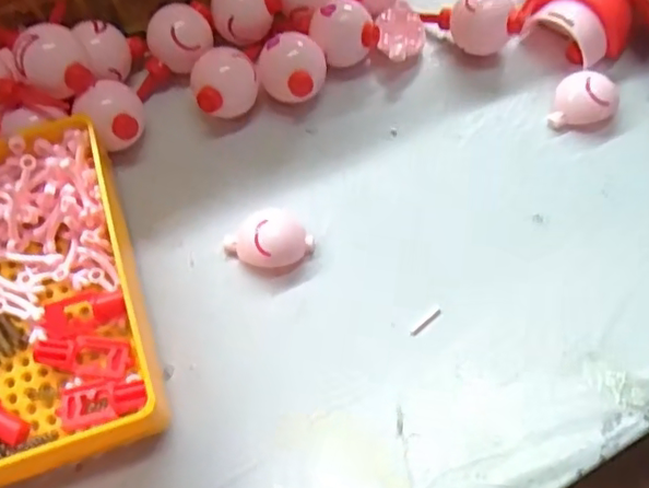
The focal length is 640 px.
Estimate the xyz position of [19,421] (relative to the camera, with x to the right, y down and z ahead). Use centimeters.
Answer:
(-12.3, 7.1, 25.8)

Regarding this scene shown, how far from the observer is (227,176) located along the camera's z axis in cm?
33.0

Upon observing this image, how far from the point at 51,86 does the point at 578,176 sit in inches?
10.26

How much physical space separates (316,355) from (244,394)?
0.116 feet

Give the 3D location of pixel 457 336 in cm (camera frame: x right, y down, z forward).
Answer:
(5.9, 4.1, 28.5)

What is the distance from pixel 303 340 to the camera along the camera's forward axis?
285 mm

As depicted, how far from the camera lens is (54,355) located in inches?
10.28

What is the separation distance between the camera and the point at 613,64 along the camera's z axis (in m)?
0.349

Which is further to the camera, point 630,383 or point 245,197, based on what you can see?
point 245,197

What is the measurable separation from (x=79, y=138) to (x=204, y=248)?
0.251ft

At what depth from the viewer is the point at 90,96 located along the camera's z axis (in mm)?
315

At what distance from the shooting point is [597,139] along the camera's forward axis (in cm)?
32.9

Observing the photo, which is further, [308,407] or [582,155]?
[582,155]

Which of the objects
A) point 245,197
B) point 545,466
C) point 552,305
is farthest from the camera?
point 245,197

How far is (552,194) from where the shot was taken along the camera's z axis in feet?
1.036

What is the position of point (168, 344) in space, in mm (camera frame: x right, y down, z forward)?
(-69, 44, 283)

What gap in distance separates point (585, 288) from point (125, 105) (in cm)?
24.1

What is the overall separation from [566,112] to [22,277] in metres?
0.276

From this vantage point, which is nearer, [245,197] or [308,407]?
[308,407]

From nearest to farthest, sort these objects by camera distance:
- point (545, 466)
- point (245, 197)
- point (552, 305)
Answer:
point (545, 466)
point (552, 305)
point (245, 197)

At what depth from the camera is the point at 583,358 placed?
27.8 cm

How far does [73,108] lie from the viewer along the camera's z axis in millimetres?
313

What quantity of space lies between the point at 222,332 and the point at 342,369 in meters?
0.056
